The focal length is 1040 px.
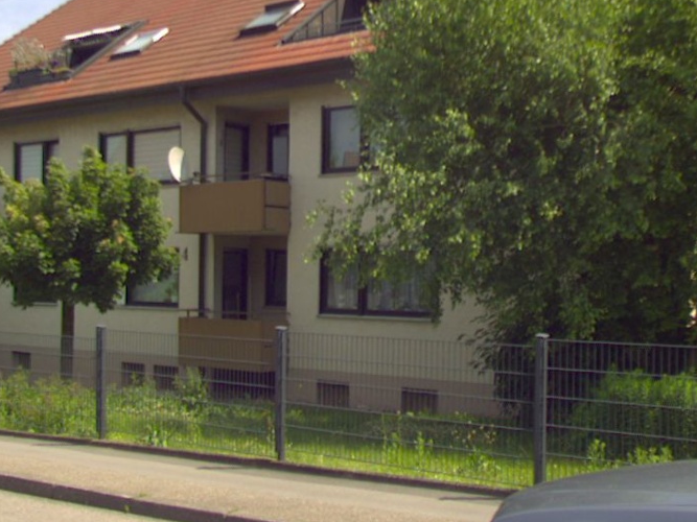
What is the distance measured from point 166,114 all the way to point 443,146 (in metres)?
12.2

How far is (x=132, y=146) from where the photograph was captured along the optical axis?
23.4 metres

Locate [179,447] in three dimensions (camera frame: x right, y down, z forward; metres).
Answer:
(-1.72, 1.84, 10.43)

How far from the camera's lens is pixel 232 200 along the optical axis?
20.2 meters

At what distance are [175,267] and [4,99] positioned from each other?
11.0 meters

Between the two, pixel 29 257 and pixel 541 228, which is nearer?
pixel 541 228

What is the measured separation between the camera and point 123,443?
10784mm

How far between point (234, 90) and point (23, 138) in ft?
24.7

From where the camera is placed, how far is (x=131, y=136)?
2344 cm

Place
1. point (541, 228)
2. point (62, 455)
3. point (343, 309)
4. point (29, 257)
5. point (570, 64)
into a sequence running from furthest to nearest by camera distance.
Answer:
point (343, 309), point (29, 257), point (541, 228), point (570, 64), point (62, 455)

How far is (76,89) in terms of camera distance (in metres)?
24.3

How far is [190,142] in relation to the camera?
73.1 feet

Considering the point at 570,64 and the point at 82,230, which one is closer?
the point at 570,64

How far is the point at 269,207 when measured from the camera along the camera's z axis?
20.1m

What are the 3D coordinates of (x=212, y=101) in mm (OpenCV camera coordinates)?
(-2871, -3248, 21903)

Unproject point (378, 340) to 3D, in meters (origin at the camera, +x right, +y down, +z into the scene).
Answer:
(0.53, 1.44, 19.31)

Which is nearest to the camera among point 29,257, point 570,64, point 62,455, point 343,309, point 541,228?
point 62,455

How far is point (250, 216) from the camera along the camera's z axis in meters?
20.0

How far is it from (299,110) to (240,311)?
15.5 feet

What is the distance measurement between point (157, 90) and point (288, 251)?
4.54m

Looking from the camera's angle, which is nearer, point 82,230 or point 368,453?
point 368,453

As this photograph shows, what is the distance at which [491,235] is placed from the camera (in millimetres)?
11543

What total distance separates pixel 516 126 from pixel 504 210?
93 cm
